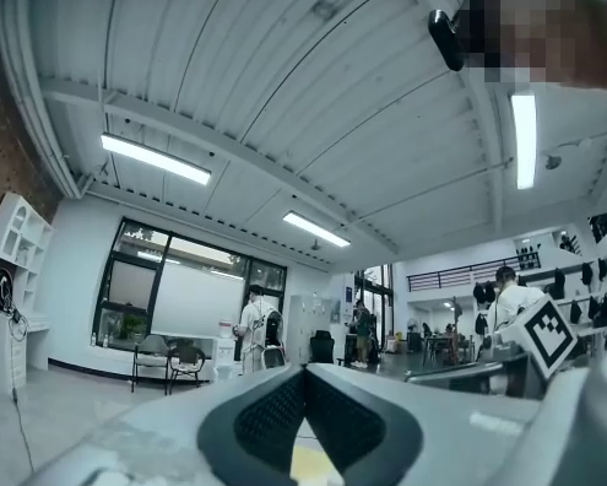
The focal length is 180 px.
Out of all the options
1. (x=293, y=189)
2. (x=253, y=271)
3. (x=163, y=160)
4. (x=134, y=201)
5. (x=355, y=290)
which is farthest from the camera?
(x=355, y=290)

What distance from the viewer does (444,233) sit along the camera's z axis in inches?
112.10

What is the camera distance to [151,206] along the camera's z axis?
2.506 meters

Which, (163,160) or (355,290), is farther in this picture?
(355,290)

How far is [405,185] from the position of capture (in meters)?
2.047

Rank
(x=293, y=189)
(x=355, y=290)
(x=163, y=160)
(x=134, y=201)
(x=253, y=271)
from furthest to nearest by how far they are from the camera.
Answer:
(x=355, y=290) → (x=253, y=271) → (x=134, y=201) → (x=293, y=189) → (x=163, y=160)

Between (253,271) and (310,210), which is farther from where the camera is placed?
(253,271)

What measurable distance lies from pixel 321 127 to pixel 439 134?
1065 millimetres

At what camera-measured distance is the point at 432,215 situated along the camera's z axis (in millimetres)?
2450

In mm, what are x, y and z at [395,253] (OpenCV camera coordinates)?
(1780, 174, 3388)

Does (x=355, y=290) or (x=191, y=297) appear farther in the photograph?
(x=355, y=290)

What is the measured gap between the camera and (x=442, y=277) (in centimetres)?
504.3

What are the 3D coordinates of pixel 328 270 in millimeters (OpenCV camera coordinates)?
(619, 688, 4575)

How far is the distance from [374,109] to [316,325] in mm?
3456

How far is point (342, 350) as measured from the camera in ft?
11.737

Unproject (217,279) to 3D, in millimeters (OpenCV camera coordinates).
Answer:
(-1621, 660, 3231)

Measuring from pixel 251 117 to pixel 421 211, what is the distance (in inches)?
94.56

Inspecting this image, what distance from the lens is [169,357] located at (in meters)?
1.861

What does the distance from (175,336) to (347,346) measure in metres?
3.787

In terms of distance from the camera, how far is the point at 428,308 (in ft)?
17.848

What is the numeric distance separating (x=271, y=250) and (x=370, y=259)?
211.5cm

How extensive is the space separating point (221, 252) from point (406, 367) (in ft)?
15.204

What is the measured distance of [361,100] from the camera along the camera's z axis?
1261mm
